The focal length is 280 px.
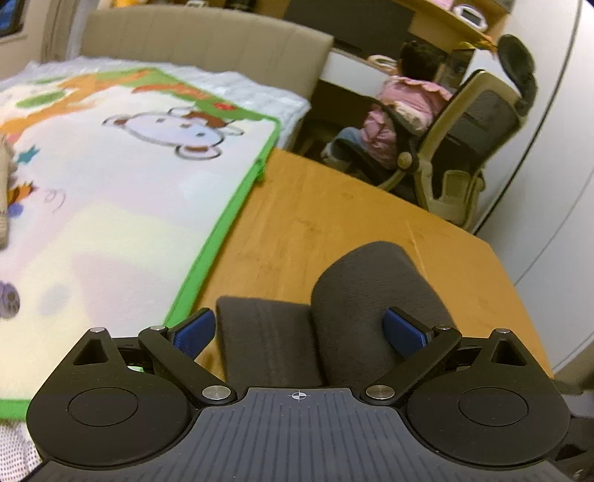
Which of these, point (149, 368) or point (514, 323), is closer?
point (149, 368)

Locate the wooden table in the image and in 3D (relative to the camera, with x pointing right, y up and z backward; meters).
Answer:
(334, 223), at (0.050, 0.025, -0.377)

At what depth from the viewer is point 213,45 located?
3.484 feet

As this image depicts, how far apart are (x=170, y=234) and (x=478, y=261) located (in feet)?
1.80

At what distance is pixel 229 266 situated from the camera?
0.829 feet

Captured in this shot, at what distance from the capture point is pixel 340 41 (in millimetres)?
1385

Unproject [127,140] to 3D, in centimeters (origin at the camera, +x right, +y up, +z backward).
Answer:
(-25.2, 14.8, -32.2)

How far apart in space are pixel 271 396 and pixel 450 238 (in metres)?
0.56

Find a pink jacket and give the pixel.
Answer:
[401,111]

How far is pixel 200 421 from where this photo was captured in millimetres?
46

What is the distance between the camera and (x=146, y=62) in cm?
105.5

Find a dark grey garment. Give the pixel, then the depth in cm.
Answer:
(371, 297), 15.2 cm

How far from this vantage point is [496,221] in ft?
3.34

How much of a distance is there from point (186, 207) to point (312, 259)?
0.486 feet

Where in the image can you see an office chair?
(482,130)

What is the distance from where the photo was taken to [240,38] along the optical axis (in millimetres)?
1054

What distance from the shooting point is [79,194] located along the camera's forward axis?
0.710 feet

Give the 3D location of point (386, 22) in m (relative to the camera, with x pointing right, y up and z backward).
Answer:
(0.563, 1.406, -1.251)

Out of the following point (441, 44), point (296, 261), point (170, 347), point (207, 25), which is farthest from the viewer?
point (441, 44)

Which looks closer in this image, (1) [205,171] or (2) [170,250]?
(2) [170,250]

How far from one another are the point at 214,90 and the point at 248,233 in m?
0.76
